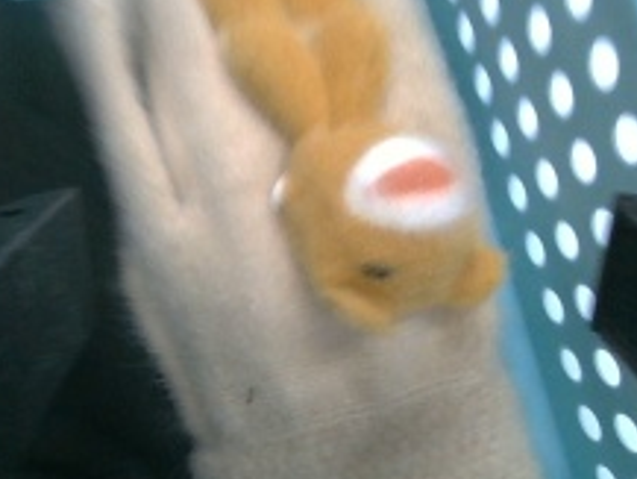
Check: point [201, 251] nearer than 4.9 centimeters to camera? no
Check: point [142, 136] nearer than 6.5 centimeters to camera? no
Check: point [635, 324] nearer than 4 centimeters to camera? no
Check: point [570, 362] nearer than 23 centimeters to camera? yes
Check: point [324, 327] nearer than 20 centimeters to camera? yes
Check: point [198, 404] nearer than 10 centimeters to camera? no
